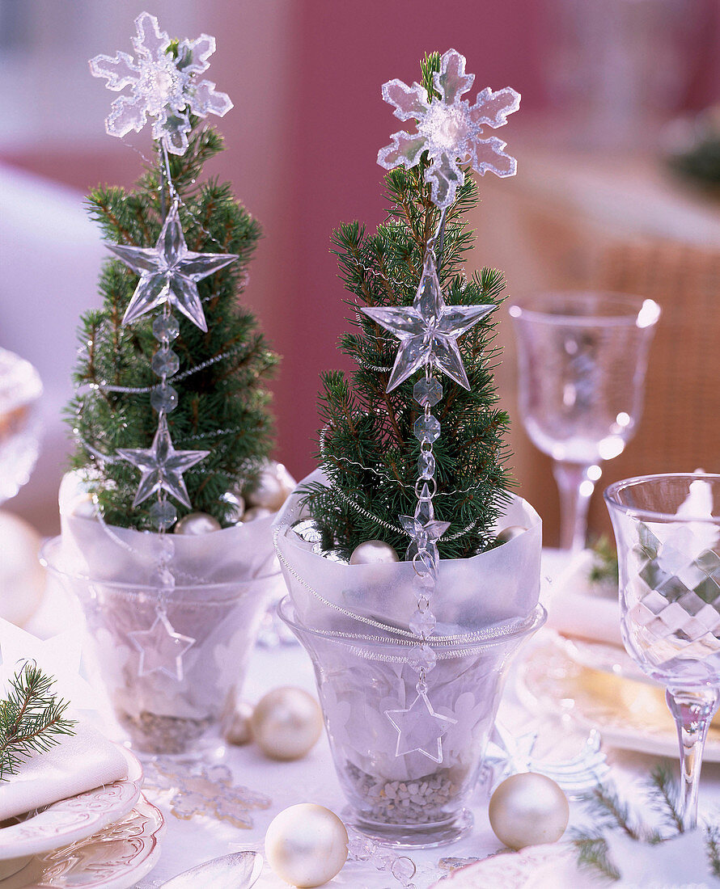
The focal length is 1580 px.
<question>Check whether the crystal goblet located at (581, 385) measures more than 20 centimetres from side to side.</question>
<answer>No.</answer>
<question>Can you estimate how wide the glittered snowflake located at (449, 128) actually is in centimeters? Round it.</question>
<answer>About 6 centimetres.</answer>
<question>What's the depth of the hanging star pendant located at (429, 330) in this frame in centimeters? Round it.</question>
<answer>About 71 centimetres.</answer>
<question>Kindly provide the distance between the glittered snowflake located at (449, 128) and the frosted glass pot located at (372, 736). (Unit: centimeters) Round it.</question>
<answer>About 28 centimetres.</answer>
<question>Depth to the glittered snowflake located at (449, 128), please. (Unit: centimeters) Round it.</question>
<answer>About 71 centimetres.</answer>
